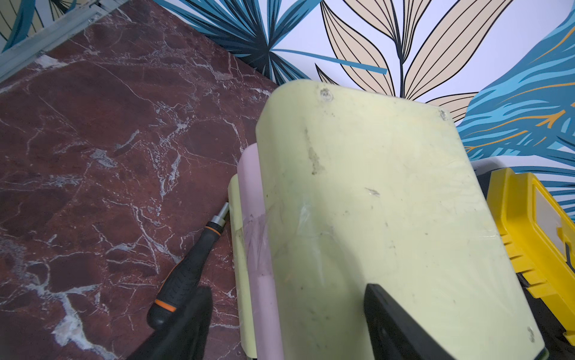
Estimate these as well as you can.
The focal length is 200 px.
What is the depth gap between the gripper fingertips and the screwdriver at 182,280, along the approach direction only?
9.7 centimeters

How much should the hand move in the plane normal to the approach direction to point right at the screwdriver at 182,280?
12.1 centimeters left, 11.6 centimeters down

